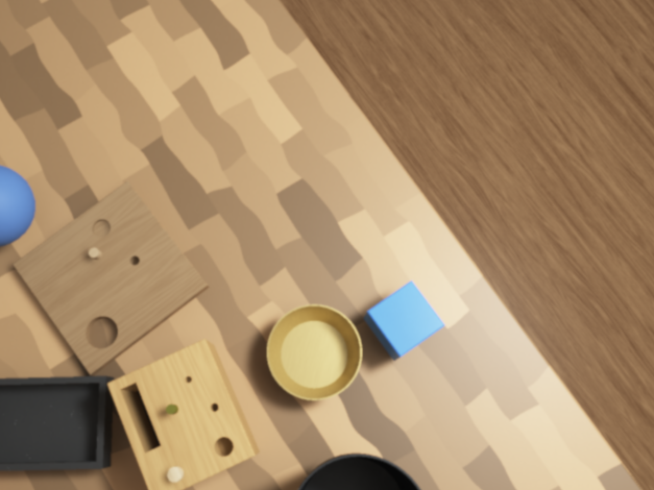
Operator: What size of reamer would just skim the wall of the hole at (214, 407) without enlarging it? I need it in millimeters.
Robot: 6 millimeters
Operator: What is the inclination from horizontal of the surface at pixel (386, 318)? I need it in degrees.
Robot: 0°
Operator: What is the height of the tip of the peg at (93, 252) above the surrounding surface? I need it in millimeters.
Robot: 9 millimeters
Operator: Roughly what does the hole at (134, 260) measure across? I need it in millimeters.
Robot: 8 millimeters
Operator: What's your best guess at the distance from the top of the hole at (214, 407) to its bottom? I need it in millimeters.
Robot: 10 millimeters
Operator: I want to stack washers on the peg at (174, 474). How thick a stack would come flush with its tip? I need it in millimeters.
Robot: 6 millimeters
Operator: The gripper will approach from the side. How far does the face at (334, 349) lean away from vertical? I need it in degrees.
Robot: 90°
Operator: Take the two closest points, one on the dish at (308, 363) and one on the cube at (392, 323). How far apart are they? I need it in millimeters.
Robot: 13 millimeters
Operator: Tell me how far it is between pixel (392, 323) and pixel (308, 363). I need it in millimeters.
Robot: 78 millimeters
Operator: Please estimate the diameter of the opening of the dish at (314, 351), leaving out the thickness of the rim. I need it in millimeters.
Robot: 70 millimeters
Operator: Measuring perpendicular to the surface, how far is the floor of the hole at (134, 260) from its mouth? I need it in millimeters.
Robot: 9 millimeters
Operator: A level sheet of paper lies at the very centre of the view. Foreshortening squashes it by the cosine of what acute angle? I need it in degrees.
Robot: 13°
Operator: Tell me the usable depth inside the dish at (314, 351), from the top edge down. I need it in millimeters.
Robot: 24 millimeters
